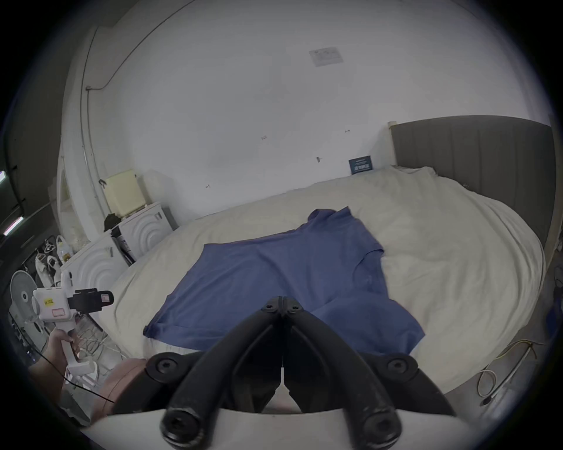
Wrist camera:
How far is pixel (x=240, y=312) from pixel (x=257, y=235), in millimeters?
373 mm
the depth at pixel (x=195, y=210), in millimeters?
1532 mm
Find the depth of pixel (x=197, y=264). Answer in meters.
0.616 m
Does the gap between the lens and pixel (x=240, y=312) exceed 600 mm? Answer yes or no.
no
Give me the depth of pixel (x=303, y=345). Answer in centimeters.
6.5 cm
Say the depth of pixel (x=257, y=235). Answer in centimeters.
68.1 cm
